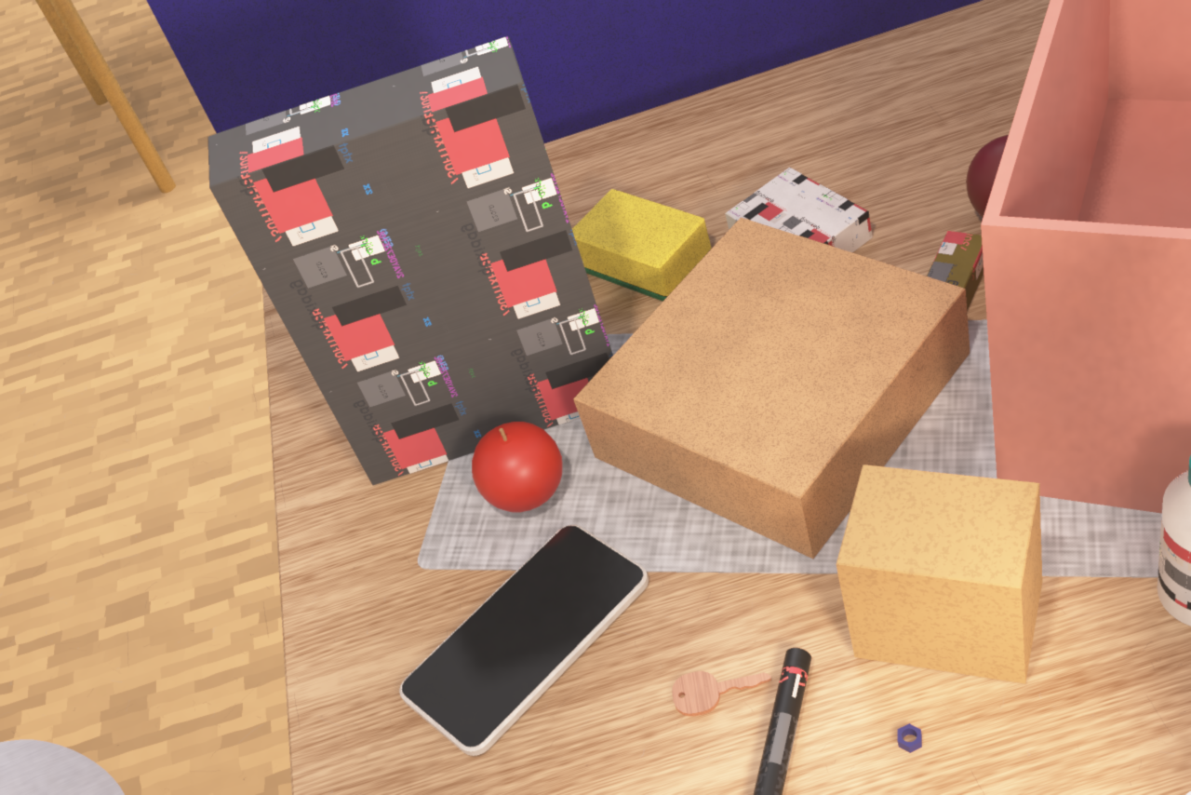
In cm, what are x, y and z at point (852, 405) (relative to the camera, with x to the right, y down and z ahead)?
(15.9, 0.5, 89.9)

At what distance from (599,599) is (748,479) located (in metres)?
0.12

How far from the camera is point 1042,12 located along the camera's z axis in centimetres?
122.7

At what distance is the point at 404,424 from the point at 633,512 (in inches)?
6.74

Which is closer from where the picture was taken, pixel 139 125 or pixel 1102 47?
pixel 1102 47

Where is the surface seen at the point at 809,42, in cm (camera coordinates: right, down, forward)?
(19.8, -32.9, 134.8)

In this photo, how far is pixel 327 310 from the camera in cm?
92.0

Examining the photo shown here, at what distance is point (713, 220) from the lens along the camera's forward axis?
3.763ft

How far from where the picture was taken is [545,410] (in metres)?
1.02

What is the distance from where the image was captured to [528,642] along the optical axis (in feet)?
2.96

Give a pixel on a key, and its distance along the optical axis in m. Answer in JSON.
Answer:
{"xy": [708, 691], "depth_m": 0.855}

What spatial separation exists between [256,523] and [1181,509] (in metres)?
1.36

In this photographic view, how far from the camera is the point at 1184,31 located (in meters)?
1.06

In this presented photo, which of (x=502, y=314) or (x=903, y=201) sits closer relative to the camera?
(x=502, y=314)

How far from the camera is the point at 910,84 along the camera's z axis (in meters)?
1.20

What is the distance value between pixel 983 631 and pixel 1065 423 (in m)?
0.14

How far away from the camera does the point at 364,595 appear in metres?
0.97

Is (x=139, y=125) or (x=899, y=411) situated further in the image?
(x=139, y=125)
